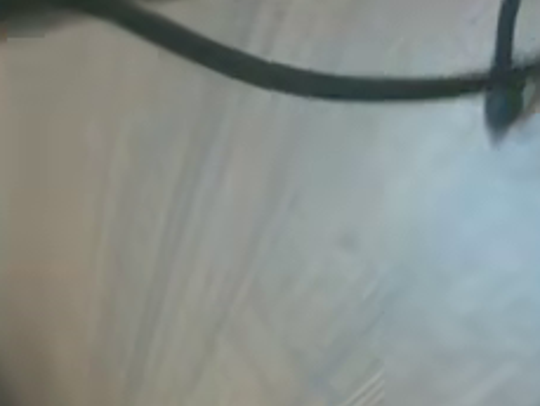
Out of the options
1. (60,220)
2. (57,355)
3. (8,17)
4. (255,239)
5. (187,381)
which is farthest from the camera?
(57,355)

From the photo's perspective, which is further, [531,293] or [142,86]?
[142,86]

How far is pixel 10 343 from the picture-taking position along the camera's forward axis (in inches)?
29.18

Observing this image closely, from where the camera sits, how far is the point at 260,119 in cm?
28.4

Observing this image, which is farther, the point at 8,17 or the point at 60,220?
the point at 60,220

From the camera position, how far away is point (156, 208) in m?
0.38

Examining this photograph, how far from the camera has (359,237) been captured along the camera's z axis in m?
0.26

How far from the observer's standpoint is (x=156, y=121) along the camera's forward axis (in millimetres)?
348

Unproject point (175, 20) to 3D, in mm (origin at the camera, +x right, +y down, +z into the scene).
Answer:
(-38, -73, 308)

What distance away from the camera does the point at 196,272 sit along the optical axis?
0.36 metres

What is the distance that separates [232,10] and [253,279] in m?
0.11

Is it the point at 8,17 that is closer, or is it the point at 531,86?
the point at 531,86

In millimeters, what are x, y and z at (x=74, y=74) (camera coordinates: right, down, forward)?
(-104, -68, 405)

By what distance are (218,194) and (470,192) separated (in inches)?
5.28

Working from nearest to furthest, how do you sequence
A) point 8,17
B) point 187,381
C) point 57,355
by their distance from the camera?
point 187,381 → point 8,17 → point 57,355

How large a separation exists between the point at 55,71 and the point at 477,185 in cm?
28.4

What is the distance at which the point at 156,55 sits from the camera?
329mm

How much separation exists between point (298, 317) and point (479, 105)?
13.3 centimetres

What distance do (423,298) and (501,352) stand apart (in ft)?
0.10

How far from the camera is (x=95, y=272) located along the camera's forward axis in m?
0.48

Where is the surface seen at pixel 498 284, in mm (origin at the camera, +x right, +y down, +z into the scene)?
(64, 23, 218)

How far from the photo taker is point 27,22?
17.06 inches

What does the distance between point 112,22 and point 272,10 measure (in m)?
0.12
